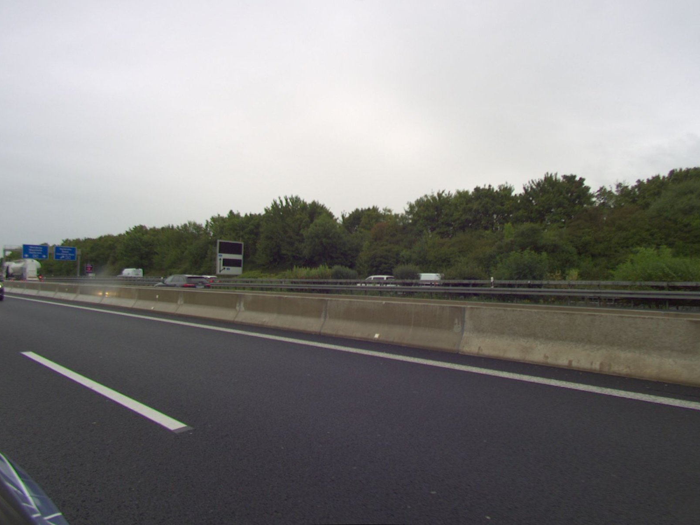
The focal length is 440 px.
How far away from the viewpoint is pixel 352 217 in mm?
74056

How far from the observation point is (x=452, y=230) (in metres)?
56.8

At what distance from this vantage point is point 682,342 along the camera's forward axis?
5478 millimetres

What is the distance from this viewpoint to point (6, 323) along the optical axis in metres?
13.1

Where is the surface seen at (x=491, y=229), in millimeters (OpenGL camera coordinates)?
(17399, 3926, -53219)

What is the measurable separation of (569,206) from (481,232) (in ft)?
32.3

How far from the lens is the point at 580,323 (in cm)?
634

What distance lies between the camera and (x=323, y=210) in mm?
72153

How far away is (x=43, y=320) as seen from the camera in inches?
553

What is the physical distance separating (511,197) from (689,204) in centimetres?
1958

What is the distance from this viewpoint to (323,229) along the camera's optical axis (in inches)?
2415

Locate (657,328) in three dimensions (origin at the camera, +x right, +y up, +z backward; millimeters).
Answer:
(4074, -845, -5655)

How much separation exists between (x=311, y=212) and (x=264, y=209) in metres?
11.7

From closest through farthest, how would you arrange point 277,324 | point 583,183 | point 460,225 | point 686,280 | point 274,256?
point 277,324 → point 686,280 → point 583,183 → point 460,225 → point 274,256

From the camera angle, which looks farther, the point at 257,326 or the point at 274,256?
the point at 274,256

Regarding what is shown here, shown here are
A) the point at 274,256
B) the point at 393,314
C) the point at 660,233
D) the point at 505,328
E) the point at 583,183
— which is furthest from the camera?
the point at 274,256

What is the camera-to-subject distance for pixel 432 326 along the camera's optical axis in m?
8.07

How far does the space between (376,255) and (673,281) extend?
39535mm

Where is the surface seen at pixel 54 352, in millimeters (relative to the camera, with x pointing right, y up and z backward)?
(-5444, -1615, -8229)

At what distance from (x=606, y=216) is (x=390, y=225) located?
28.1 meters

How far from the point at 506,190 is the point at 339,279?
33.2 meters

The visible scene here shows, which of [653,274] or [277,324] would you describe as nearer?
[277,324]

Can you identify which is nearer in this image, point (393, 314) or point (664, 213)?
point (393, 314)
